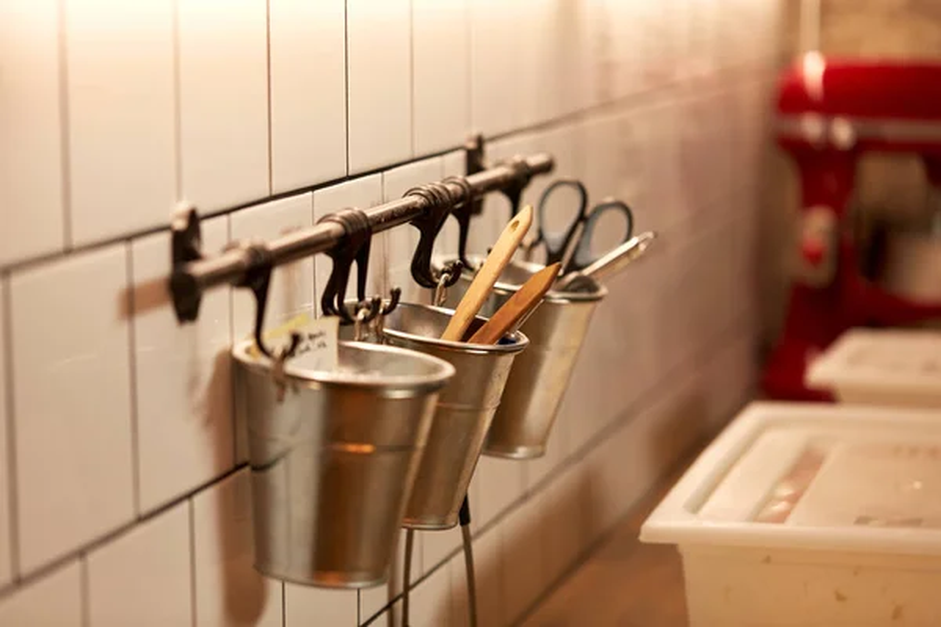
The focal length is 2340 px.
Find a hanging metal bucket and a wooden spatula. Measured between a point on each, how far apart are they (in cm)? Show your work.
Hanging metal bucket: pixel (336, 460), depth ~ 136.4 cm
Wooden spatula: pixel (488, 275), depth ~ 154.8 cm
Difference in the image plane ~ 14.3 cm
Depth difference = 154.8 - 136.4 = 18.4 cm
Distance = sqrt(difference in the image plane**2 + depth difference**2) = sqrt(14.3**2 + 18.4**2) = 23.3 cm
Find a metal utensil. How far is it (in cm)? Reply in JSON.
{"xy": [606, 264], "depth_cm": 168.2}
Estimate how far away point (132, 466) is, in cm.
136.6
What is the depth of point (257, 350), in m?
1.418
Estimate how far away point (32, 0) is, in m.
1.255
